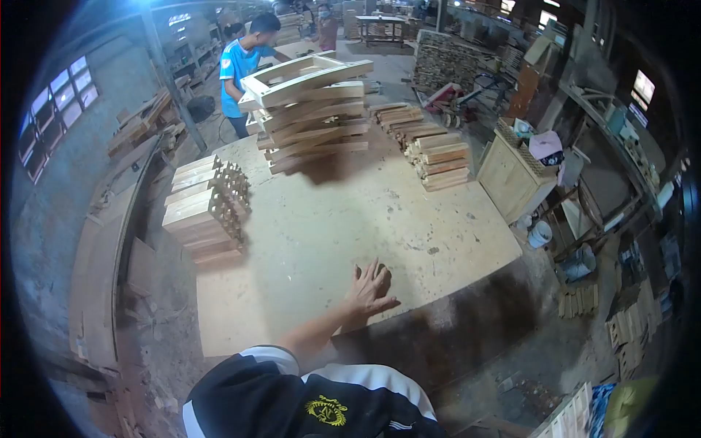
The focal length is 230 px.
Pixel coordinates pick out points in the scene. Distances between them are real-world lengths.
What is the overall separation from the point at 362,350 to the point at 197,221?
1.11 m

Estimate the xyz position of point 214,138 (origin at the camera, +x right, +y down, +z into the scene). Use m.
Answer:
(-1.776, -1.074, 2.318)

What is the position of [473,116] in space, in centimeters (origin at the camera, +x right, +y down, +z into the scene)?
(161.0, -141.9, 247.0)

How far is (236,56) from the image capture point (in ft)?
3.13

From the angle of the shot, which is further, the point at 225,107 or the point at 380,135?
the point at 225,107

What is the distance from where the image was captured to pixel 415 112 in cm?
102.5

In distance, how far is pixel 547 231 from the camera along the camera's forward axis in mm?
1425

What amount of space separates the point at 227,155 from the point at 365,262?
0.92 m

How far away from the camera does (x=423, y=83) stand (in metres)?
2.53

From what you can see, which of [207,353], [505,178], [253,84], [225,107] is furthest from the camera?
[505,178]

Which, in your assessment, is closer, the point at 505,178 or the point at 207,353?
the point at 207,353

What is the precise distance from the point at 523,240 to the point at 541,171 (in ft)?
2.33

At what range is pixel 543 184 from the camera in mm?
1183

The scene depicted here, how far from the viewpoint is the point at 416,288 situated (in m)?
0.66

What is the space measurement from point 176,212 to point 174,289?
1.47 meters

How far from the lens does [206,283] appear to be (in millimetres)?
672

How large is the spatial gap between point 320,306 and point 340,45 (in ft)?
17.07

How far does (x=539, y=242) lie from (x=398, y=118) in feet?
5.25

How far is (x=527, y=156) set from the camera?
1201 mm

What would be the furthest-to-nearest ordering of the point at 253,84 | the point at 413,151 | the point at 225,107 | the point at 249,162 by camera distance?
1. the point at 225,107
2. the point at 249,162
3. the point at 413,151
4. the point at 253,84

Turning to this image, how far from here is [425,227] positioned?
0.77 meters

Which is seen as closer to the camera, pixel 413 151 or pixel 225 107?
pixel 413 151

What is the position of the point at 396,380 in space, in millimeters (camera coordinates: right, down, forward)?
(82, 307, 350)
